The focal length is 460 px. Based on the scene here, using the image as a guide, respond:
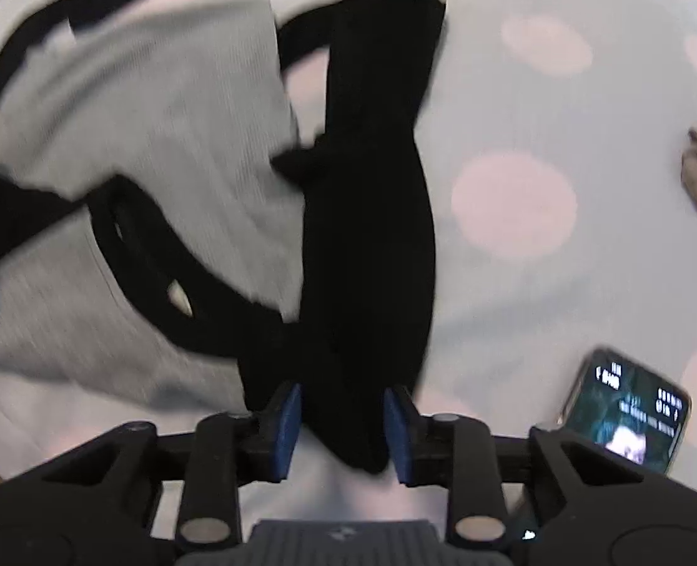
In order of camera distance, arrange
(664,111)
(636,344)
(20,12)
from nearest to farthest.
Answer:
1. (636,344)
2. (664,111)
3. (20,12)

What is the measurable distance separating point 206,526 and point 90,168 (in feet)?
0.932

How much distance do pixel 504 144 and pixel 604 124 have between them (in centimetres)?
8.0

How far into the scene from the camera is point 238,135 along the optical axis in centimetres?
27.2

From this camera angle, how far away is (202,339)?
0.757ft

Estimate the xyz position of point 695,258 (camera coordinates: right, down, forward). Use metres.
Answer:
(0.216, -0.015, 0.233)

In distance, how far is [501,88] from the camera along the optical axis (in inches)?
11.01

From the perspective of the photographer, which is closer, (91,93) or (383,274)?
(383,274)

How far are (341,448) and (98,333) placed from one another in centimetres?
14.9

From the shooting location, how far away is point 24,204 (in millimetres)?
260

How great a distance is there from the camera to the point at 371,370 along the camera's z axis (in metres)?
0.221

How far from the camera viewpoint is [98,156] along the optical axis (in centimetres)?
27.3

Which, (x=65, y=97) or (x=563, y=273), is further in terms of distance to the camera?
(x=65, y=97)

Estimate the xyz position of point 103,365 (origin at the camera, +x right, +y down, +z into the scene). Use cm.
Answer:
(-13.7, 4.6, 23.5)

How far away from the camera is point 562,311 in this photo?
0.753 feet

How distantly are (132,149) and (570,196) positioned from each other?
0.897ft

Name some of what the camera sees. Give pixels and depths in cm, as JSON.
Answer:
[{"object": "grey bedspread", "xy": [539, 70], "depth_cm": 28.5}]

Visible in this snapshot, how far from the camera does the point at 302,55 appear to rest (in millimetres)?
295
